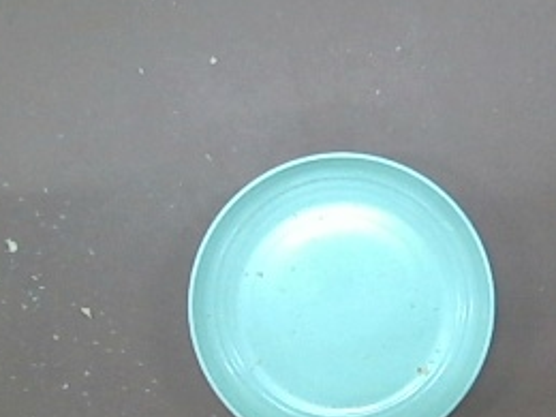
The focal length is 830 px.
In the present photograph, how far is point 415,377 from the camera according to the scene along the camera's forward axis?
0.54 meters

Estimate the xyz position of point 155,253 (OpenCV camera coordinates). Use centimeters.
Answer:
(-8.1, 3.2, 56.5)

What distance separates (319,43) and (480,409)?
267mm

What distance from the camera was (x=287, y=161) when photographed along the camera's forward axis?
1.845 ft

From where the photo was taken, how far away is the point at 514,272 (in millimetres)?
551

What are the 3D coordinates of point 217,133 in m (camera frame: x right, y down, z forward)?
(-0.039, -0.047, 0.566)

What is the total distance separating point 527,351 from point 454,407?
0.06 meters

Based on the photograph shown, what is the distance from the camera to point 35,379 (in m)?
0.57

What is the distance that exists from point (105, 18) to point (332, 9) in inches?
5.80

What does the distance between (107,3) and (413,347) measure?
0.987 feet

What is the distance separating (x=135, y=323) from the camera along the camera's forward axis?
0.56 metres

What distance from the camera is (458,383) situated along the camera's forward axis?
0.53 meters

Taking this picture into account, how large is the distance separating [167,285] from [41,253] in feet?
0.28

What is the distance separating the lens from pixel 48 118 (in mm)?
572

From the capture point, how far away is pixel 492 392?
54.7cm

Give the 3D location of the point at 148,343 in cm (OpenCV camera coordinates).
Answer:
(-8.7, 9.2, 56.2)

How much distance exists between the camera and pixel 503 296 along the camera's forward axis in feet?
1.80

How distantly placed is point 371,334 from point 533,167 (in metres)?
0.16
